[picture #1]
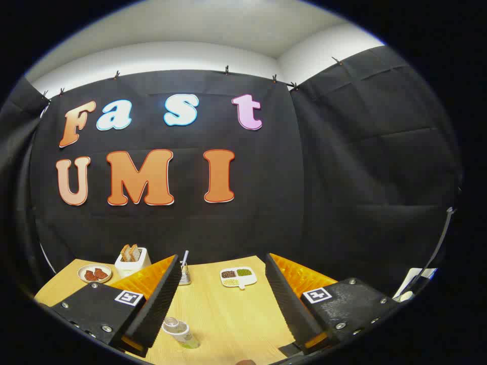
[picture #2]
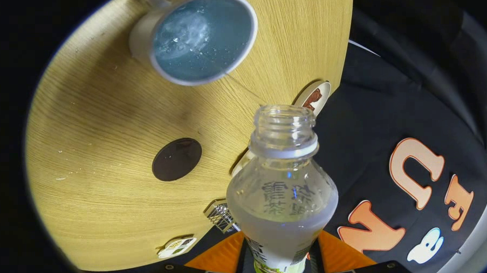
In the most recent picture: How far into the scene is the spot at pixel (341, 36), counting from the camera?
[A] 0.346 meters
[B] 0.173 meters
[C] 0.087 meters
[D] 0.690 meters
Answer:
[A] 0.346 meters
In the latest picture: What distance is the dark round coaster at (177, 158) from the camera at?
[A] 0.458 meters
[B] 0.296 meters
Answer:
[B] 0.296 meters
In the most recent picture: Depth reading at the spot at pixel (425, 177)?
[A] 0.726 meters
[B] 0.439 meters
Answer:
[B] 0.439 meters
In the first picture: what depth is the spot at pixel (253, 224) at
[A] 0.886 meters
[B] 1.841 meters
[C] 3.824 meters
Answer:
[A] 0.886 meters
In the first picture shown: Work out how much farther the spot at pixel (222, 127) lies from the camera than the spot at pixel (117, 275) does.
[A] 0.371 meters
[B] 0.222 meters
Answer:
[A] 0.371 meters
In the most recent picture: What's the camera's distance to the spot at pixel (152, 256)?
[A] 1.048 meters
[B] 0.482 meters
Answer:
[B] 0.482 meters
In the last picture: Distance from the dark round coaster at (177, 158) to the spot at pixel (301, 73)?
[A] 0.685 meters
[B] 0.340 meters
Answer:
[B] 0.340 meters
